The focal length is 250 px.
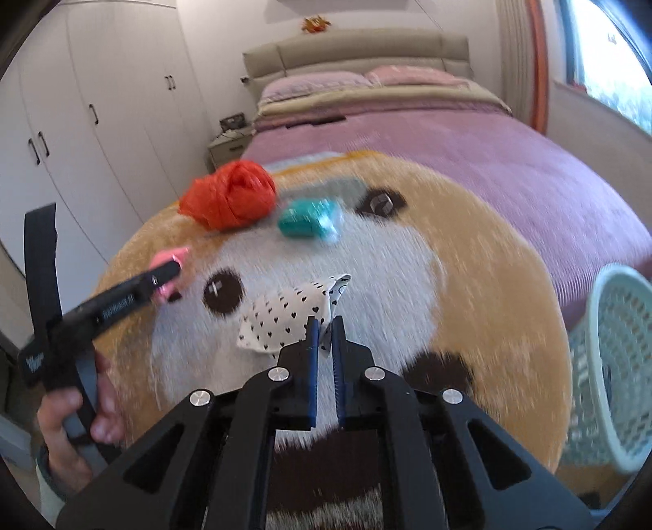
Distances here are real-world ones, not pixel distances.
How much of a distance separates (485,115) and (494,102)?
265 mm

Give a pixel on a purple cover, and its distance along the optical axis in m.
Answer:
(468, 162), 0.687 m

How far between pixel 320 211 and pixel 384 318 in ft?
0.376

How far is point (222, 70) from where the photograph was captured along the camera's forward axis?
1.550 meters

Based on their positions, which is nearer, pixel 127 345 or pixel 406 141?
pixel 127 345

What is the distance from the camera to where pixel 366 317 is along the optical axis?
176 millimetres

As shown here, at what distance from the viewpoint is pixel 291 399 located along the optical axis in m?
0.070

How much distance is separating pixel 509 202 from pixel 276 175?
58.5 centimetres

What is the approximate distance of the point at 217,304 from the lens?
0.688ft

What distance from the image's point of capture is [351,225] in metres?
0.242

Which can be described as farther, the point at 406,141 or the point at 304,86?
the point at 304,86

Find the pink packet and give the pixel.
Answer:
[161,258]

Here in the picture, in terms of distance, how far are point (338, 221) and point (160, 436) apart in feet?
0.751

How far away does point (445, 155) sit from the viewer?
737 mm

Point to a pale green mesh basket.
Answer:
[619,367]

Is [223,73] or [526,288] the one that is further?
[223,73]

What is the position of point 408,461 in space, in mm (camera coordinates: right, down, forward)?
(19, 46, 43)

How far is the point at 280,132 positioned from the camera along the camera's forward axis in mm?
1199

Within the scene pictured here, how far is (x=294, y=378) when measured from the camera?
7.6cm

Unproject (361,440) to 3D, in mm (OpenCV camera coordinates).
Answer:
(21, 103, 121)
